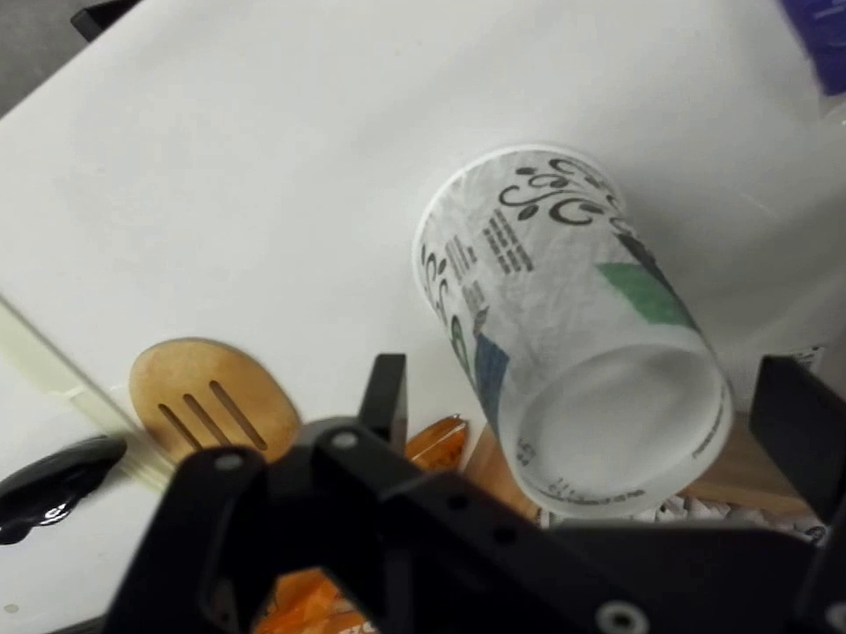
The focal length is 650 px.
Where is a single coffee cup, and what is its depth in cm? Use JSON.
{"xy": [565, 309], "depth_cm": 17.3}
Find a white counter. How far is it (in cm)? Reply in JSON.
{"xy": [239, 221], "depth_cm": 23.8}
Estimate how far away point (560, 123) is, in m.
0.237
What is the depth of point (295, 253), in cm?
24.7
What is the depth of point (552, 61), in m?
0.225
